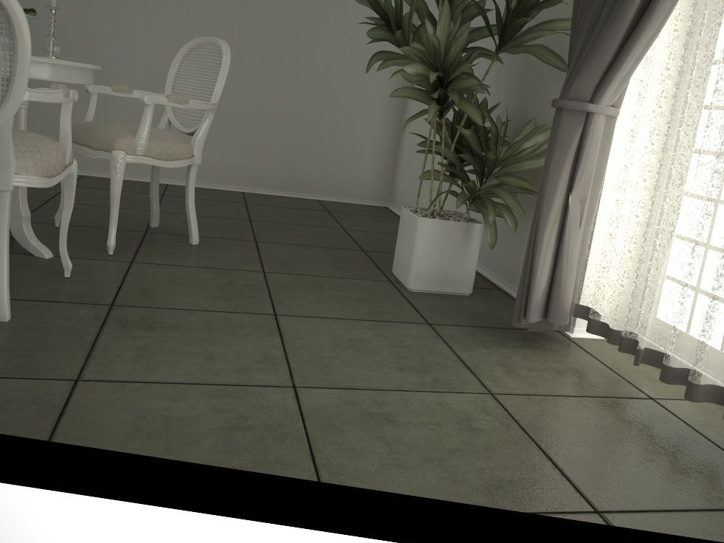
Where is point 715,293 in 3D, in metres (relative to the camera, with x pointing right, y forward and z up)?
(1.02, 1.88, -0.06)

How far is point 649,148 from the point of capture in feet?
7.33

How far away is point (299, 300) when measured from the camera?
2700mm

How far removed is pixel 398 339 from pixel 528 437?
71cm

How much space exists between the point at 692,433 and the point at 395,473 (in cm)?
101

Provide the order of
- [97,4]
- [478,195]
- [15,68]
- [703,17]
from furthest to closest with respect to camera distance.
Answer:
[97,4] → [478,195] → [703,17] → [15,68]

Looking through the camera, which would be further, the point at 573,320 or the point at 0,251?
the point at 573,320

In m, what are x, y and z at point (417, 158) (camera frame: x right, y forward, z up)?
(0.42, 4.94, 0.86)

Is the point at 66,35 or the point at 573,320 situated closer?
the point at 573,320

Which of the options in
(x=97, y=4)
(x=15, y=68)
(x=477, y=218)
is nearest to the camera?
(x=15, y=68)

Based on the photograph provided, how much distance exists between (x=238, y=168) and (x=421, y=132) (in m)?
1.50

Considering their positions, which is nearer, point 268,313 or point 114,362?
point 114,362

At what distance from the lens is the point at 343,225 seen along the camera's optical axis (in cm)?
444

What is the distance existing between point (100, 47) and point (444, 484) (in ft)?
14.5

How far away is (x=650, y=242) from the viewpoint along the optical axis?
2.22 m

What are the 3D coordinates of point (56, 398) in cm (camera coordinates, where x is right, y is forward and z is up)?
(-76, 167, -31)

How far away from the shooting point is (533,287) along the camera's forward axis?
7.96 ft

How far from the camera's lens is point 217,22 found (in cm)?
487

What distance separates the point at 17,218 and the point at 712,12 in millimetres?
2747

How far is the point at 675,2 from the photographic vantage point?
6.61ft

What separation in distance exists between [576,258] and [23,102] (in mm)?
2294

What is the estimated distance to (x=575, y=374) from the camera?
233 cm

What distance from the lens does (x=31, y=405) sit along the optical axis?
5.30 feet
